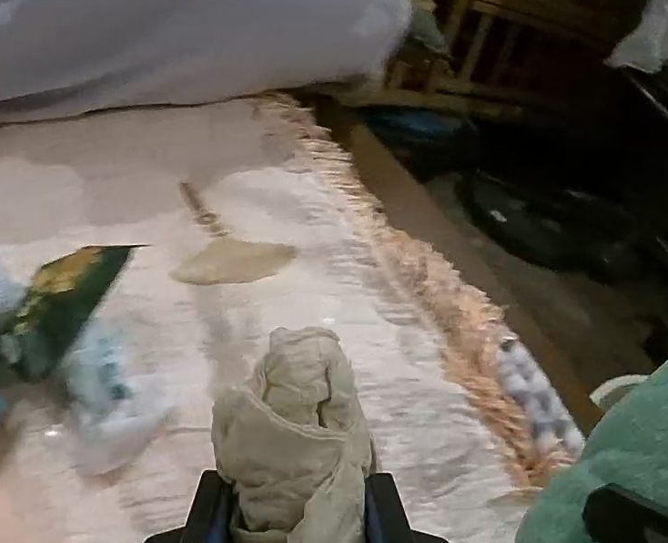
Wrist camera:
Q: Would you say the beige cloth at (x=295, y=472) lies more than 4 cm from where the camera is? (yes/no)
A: yes
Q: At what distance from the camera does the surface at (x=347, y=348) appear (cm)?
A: Its depth is about 30 cm.
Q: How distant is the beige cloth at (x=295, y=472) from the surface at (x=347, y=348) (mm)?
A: About 202 mm.
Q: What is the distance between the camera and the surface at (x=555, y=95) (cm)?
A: Looks like 132 cm.
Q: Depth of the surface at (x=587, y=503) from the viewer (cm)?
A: Approximately 14 cm.
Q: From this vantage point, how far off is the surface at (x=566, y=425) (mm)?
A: It's about 281 mm away.
